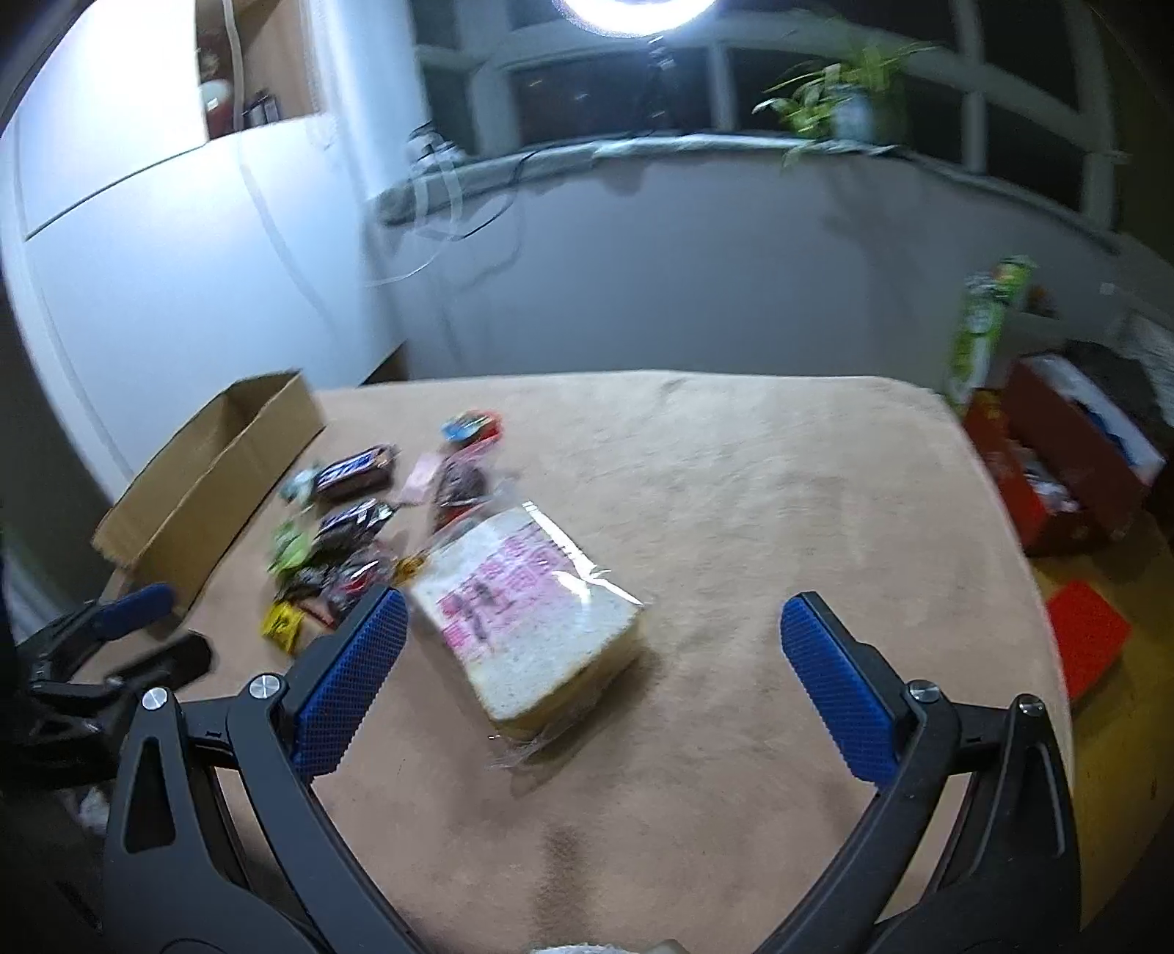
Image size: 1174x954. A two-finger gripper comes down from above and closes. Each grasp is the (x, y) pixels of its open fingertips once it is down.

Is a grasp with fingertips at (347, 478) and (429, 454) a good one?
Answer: No

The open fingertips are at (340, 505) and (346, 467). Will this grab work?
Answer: Yes

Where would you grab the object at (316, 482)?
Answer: [[376, 499], [395, 438]]

